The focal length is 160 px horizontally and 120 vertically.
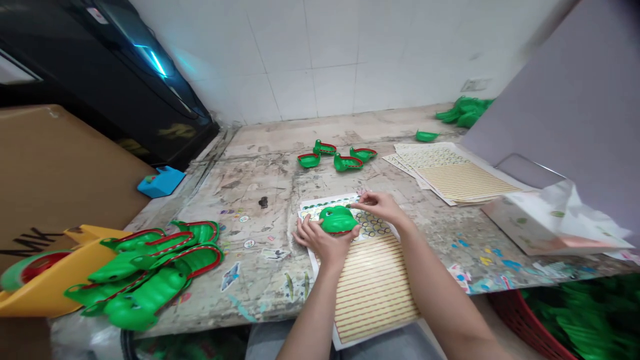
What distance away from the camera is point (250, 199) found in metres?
0.514

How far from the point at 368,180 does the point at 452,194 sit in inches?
9.28

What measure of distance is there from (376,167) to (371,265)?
41.3 cm

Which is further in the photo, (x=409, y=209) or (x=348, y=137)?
(x=348, y=137)

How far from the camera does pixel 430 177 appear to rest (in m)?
0.514

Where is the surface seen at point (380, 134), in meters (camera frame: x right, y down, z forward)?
(0.320, -0.321, 0.806)

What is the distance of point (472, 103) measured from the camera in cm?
80.8

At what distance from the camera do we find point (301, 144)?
2.577ft

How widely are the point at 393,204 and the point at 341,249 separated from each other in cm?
15.9

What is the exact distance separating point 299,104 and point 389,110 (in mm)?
629

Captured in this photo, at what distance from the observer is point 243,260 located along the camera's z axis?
359mm

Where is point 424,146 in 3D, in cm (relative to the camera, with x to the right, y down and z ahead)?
(45.3, -20.0, 67.1)

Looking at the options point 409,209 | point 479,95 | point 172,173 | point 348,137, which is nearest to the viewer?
point 409,209

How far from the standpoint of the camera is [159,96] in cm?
71.1

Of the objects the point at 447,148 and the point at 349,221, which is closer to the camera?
the point at 349,221

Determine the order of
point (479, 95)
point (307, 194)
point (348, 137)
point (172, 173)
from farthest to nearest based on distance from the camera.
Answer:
1. point (479, 95)
2. point (348, 137)
3. point (172, 173)
4. point (307, 194)

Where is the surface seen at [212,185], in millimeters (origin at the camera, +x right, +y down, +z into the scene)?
(-399, 20, 590)

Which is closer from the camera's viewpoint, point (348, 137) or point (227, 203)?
point (227, 203)

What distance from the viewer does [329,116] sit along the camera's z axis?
3.668 feet

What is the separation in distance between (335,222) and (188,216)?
0.466 m

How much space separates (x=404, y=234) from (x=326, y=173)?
358 millimetres

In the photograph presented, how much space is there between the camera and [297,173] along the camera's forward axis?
0.595 meters

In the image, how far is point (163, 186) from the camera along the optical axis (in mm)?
557
